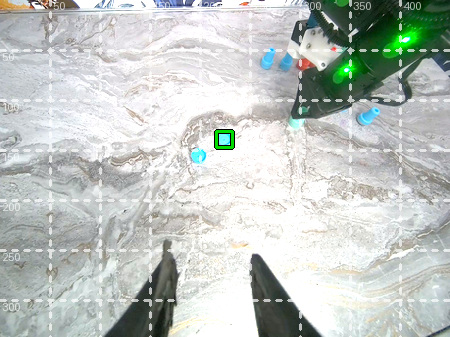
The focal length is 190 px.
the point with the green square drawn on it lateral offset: right: 2 centimeters
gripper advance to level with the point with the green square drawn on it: 27 centimeters
